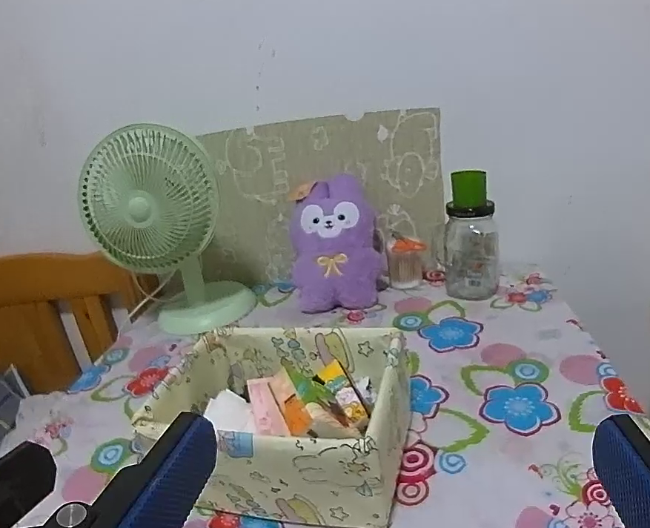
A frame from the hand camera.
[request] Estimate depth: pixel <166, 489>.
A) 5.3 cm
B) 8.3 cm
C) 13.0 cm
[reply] B) 8.3 cm
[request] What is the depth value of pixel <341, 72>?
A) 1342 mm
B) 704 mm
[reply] B) 704 mm
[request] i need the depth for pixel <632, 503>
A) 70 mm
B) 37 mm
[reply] A) 70 mm
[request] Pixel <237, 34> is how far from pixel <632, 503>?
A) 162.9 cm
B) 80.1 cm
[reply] B) 80.1 cm
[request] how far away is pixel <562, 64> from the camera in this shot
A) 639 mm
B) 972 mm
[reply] A) 639 mm
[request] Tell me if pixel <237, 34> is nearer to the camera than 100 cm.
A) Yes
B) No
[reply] A) Yes
